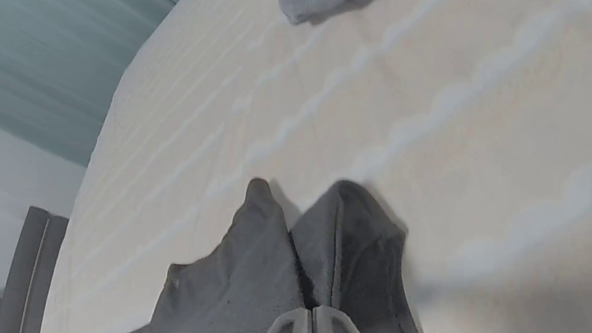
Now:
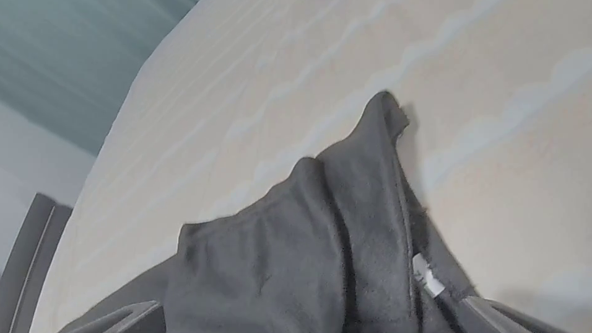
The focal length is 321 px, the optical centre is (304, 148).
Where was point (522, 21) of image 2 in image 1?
[533, 106]
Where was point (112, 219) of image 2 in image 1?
[103, 259]
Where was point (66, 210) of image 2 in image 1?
[60, 224]
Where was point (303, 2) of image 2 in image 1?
[278, 33]
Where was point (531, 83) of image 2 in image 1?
[539, 199]
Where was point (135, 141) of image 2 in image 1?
[120, 170]
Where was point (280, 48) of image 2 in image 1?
[257, 91]
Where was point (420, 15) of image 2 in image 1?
[411, 77]
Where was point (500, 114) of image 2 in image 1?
[500, 236]
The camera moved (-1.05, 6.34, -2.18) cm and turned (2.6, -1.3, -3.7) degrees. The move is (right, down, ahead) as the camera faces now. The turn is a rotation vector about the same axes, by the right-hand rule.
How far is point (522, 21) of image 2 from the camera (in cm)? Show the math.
Same point in image 1: (533, 106)
Lens distortion: too large to triangulate
Depth ≈ 15.0 cm
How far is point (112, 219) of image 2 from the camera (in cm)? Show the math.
Same point in image 1: (103, 259)
Lens distortion: too large to triangulate
Depth ≈ 47.7 cm
